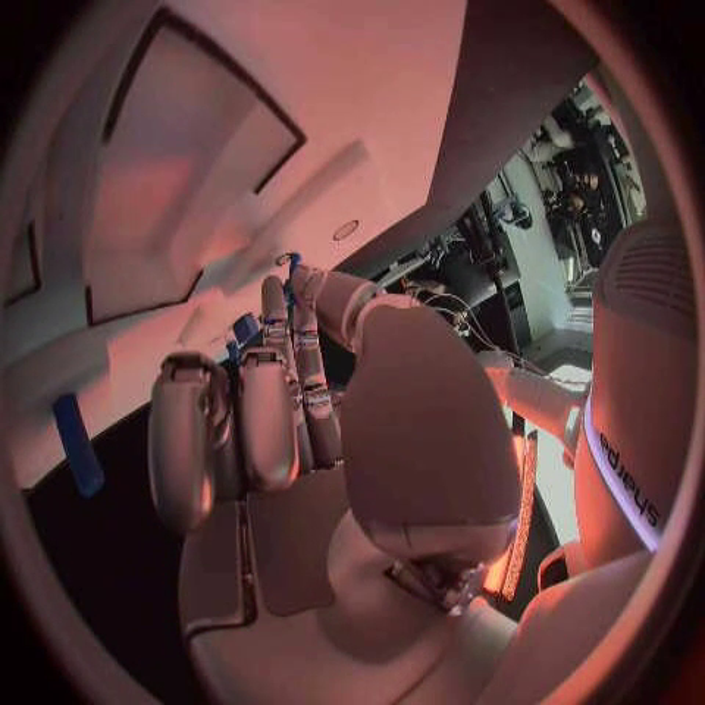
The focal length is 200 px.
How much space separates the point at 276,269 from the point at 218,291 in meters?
0.045

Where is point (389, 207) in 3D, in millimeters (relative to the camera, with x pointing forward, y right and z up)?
(162, 39, 107)

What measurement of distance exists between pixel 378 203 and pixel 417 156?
4.5 cm

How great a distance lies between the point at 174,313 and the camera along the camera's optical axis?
93 millimetres

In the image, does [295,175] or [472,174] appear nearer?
[295,175]

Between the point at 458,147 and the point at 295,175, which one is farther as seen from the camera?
the point at 458,147

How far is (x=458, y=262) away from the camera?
1.204 metres

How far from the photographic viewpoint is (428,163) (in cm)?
11.7

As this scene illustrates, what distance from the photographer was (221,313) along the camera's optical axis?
0.465ft

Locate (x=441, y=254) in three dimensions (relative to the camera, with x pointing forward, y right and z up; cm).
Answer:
(113.2, 60.1, 50.0)

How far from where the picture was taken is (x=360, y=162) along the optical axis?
84 mm

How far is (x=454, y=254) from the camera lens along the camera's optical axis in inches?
47.66

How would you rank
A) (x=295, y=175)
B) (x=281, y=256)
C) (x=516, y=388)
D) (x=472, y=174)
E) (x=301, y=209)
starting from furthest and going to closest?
(x=516, y=388) > (x=472, y=174) > (x=281, y=256) > (x=301, y=209) > (x=295, y=175)

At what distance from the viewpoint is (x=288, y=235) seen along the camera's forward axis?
4.16 inches

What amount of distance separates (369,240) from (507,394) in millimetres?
433

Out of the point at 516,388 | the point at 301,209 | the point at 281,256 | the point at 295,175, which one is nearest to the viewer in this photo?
the point at 295,175

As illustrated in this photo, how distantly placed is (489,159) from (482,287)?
1.285 m

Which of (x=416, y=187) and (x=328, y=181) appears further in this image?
(x=416, y=187)

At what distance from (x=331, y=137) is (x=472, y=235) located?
0.609 meters

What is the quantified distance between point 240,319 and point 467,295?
4.716 feet

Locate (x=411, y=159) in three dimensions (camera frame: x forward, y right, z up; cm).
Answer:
(10.3, 4.2, 10.2)

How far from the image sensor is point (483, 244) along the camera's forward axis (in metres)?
0.459

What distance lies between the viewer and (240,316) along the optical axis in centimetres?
17.3
